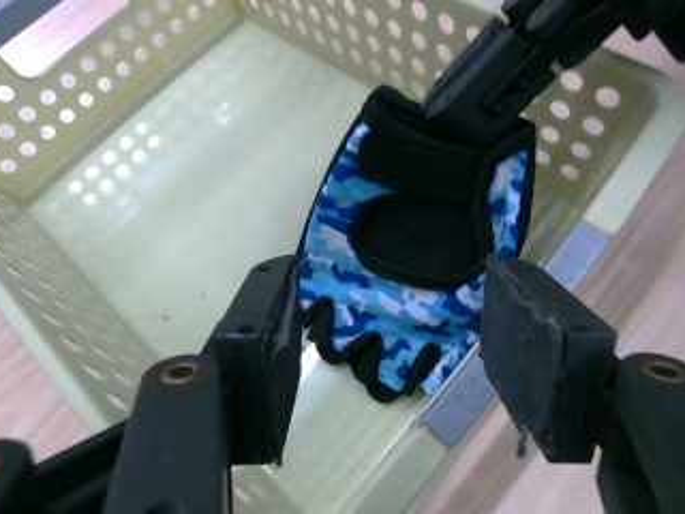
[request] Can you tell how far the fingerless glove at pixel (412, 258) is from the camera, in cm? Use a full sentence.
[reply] The distance from the camera to the fingerless glove at pixel (412, 258) is 18.9 centimetres.
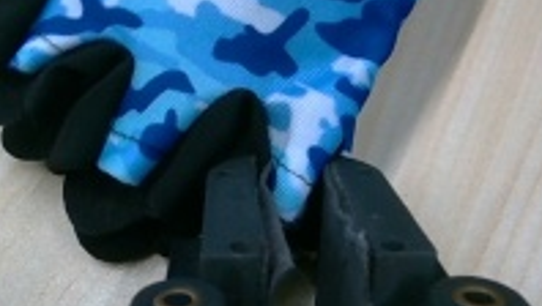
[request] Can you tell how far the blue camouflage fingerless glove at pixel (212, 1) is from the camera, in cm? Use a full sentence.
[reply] The distance from the camera to the blue camouflage fingerless glove at pixel (212, 1) is 11.3 centimetres.
